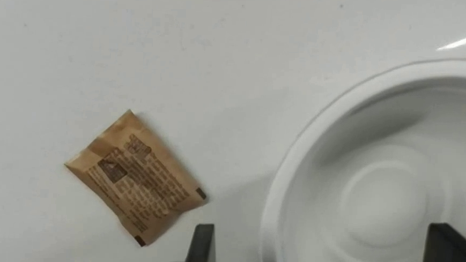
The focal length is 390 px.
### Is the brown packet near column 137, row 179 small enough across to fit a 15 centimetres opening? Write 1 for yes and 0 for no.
1

